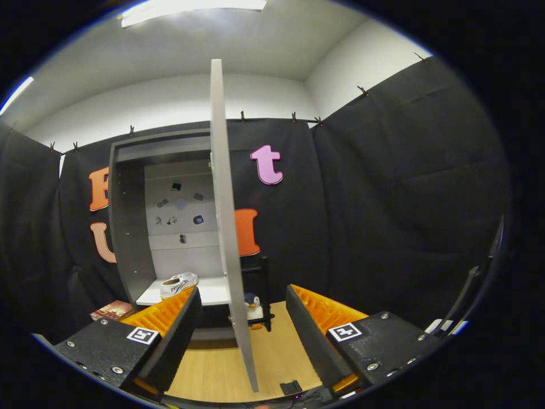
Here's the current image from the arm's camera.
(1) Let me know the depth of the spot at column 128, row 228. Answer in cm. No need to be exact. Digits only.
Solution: 53
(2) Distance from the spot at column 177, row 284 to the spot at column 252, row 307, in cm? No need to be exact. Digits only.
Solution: 36
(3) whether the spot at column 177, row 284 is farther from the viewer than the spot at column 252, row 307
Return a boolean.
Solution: false
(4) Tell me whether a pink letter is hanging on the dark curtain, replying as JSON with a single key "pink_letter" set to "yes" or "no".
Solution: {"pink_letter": "yes"}
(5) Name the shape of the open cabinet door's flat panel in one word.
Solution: Rectangle
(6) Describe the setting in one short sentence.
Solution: It is an indoor space enclosed by black curtains, with a light wood-coloured floor and ceiling lights.
